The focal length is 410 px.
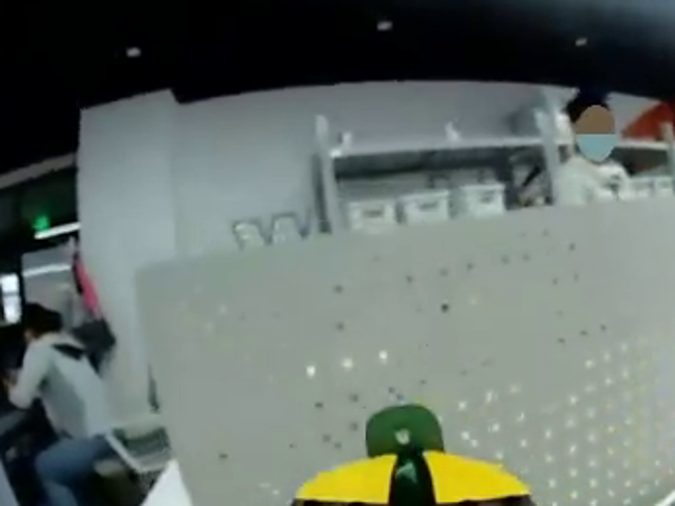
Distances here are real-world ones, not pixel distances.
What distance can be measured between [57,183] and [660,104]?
20.103 feet

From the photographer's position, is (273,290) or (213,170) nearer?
(273,290)

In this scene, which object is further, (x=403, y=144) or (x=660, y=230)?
(x=403, y=144)

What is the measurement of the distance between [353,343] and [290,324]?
45 mm

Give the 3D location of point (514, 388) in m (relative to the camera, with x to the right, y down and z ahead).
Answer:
(0.137, 0.108, 0.293)

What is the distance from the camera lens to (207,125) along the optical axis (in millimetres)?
2855

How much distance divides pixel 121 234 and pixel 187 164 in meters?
0.693

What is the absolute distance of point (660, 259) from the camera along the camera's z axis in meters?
0.327

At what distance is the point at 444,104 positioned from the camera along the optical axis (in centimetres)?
307.3

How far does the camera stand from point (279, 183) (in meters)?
2.882

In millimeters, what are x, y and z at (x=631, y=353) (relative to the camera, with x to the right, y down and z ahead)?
(275, 96, 311)

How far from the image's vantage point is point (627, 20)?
2.147 meters

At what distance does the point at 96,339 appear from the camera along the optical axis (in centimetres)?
209.2

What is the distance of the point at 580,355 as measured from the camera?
0.995 ft

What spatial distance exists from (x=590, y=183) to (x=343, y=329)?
147.6 cm

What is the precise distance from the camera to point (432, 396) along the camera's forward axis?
284 mm

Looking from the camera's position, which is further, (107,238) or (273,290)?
(107,238)
